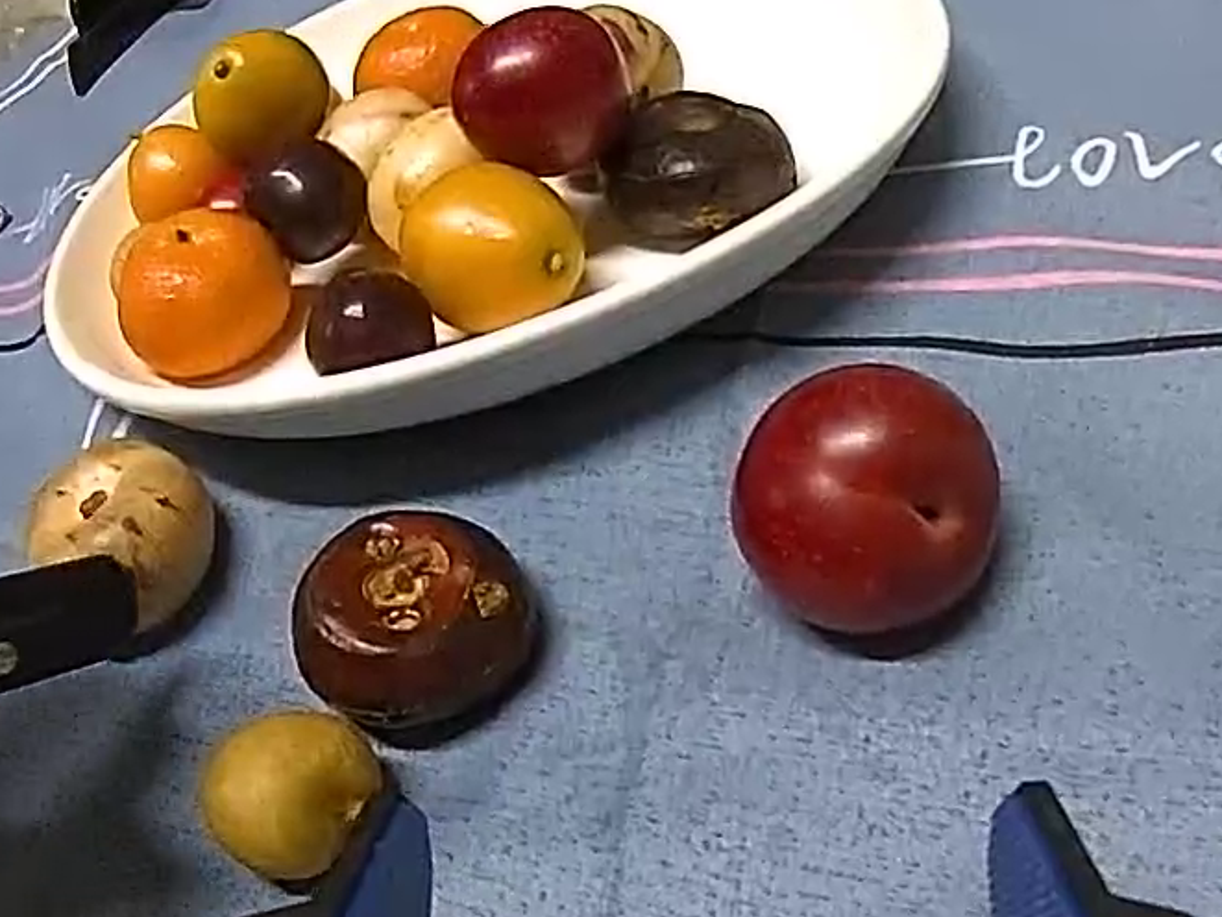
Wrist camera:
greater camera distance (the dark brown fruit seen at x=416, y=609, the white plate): the white plate
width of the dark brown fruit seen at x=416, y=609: 4.0 centimetres
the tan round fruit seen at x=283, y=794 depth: 15.6 centimetres
